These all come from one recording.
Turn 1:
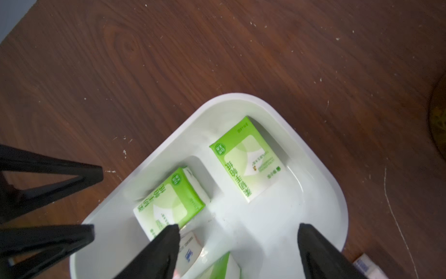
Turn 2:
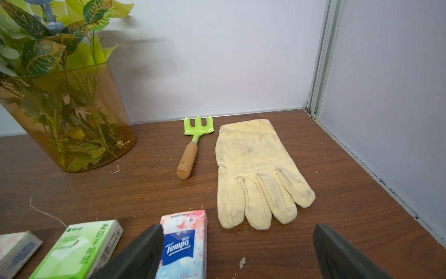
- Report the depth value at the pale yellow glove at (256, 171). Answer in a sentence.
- From the viewpoint of this photo, the pale yellow glove at (256, 171) is 27.4 centimetres away.
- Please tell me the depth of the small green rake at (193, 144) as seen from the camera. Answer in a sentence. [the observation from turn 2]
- Seen from the camera, the small green rake at (193, 144) lies at a depth of 35.2 centimetres.
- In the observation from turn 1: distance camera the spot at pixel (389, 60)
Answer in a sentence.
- The camera sees the spot at pixel (389, 60) at a depth of 19.0 centimetres.
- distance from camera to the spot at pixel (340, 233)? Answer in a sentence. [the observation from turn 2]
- The camera sees the spot at pixel (340, 233) at a depth of 19.0 centimetres.
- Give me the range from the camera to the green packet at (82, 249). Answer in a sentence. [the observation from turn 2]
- The camera sees the green packet at (82, 249) at a depth of 18.5 centimetres.
